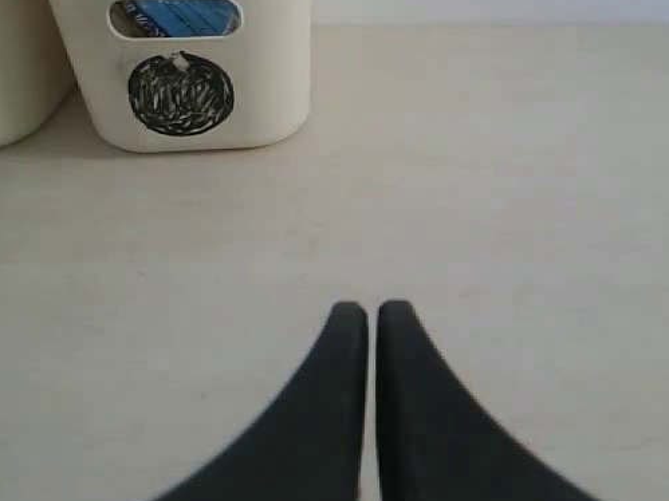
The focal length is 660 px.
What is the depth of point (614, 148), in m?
0.488
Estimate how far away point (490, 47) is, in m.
0.629
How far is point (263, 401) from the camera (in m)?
0.307
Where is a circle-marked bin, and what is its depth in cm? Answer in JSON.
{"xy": [254, 71], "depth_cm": 43.5}
